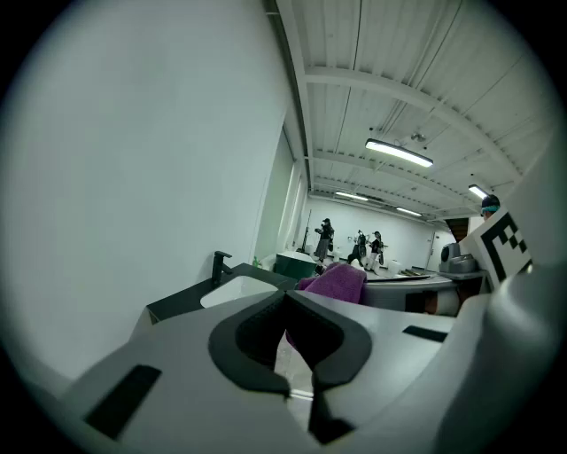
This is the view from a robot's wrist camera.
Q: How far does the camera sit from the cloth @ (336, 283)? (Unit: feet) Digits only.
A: 0.4
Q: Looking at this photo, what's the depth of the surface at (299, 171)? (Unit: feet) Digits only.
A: 10.3
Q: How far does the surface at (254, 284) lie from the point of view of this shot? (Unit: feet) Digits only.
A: 2.9
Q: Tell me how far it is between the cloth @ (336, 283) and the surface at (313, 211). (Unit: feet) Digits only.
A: 15.8
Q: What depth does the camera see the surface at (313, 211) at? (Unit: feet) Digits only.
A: 15.6
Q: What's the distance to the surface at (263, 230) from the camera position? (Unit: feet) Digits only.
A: 6.9
